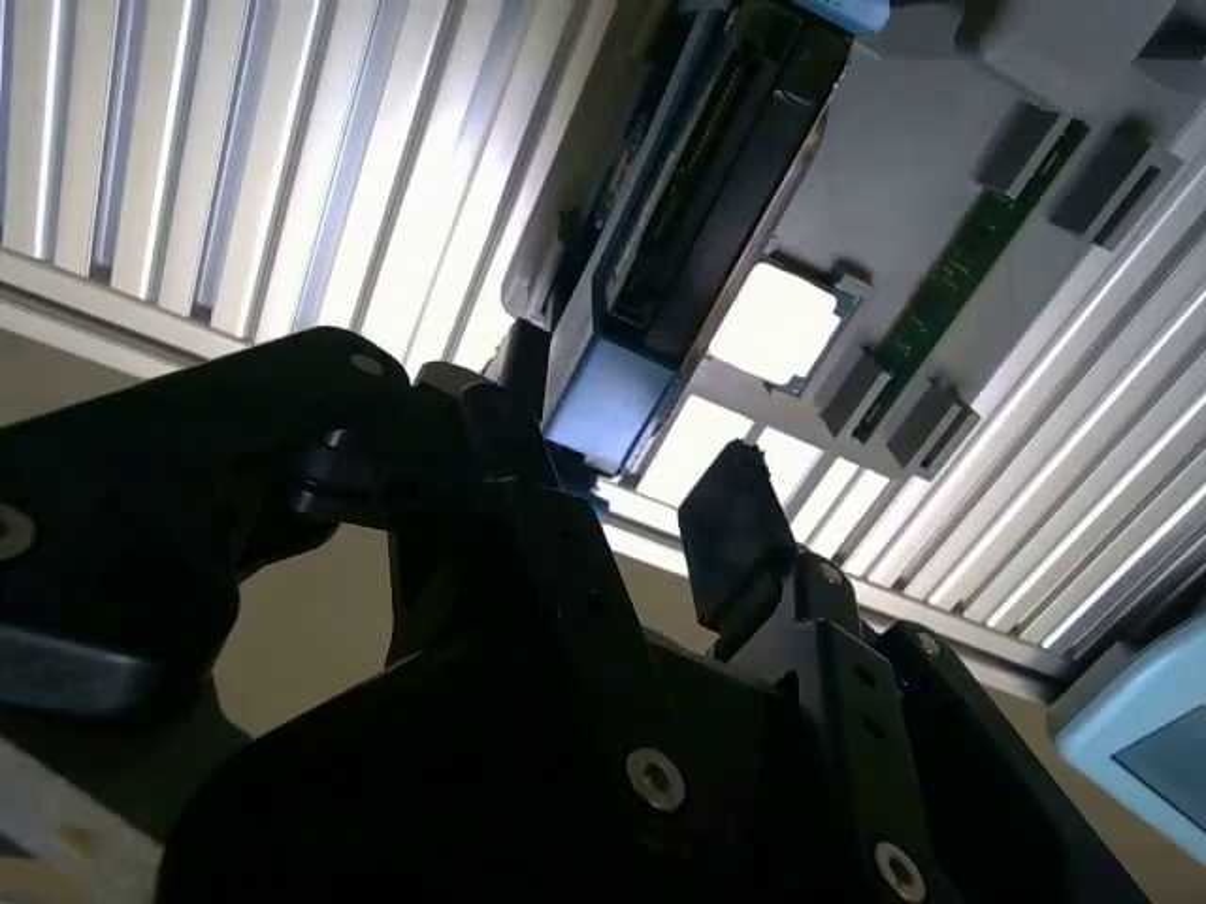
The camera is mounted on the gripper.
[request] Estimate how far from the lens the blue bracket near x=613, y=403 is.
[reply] around 16.0 centimeters
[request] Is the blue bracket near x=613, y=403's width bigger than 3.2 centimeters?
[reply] no
